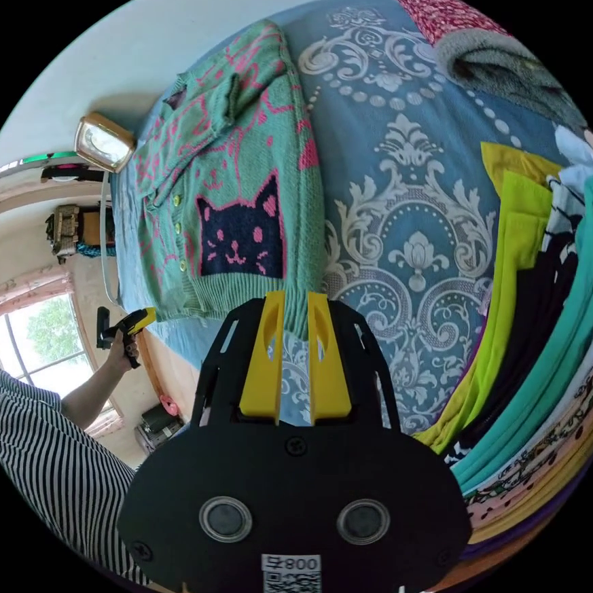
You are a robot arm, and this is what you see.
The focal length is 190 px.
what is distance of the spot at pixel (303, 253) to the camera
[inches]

11.7 in

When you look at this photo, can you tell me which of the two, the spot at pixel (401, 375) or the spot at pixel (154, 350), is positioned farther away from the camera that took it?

The spot at pixel (154, 350)

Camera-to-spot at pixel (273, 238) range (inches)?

13.0 in

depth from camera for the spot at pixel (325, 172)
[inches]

10.6 in

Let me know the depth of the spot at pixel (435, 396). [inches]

9.9 in

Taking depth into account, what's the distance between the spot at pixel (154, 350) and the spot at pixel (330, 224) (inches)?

178.6 in

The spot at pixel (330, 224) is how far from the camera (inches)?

11.4 in

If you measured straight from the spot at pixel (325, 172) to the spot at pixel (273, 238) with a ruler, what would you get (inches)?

5.7 in

